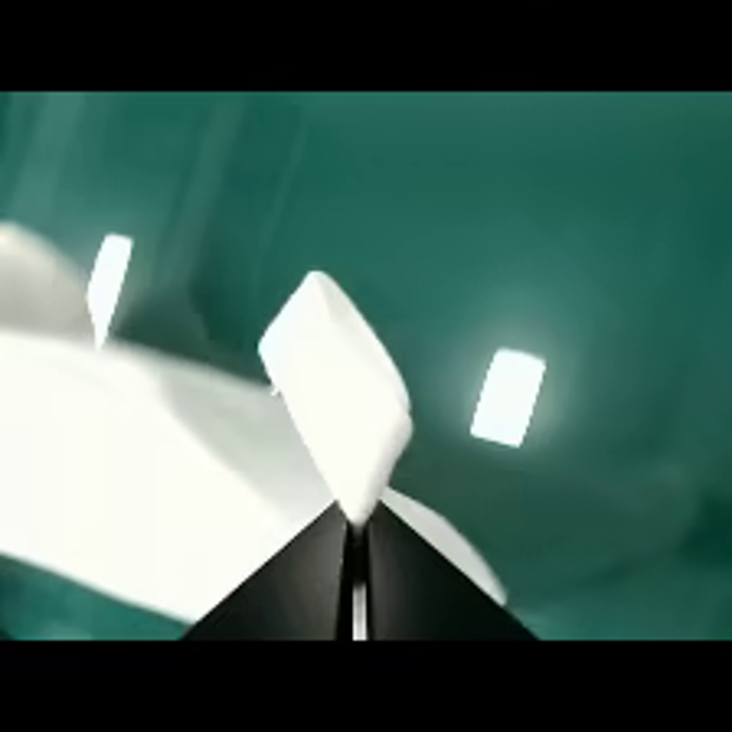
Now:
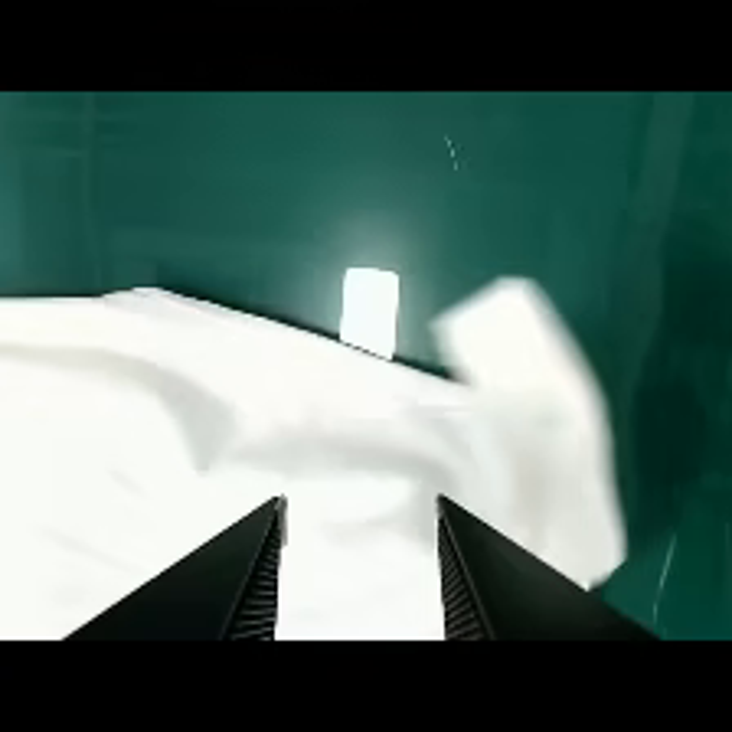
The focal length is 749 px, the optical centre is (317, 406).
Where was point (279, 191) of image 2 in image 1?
out of view
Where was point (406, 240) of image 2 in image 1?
out of view
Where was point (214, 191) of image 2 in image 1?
out of view
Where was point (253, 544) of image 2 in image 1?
on the gripper
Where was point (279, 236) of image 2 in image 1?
out of view
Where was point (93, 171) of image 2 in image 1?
out of view
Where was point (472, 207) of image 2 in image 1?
out of view
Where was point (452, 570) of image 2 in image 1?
on the gripper
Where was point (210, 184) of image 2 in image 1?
out of view
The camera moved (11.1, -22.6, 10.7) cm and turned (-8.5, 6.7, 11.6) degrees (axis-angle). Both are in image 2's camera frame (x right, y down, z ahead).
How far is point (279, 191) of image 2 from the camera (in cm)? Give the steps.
Same point in image 1: out of view, so can't triangulate
Depth by eye: about 28.0 cm
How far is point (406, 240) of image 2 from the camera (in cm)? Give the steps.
Same point in image 1: out of view, so can't triangulate
Depth by eye: about 26.7 cm
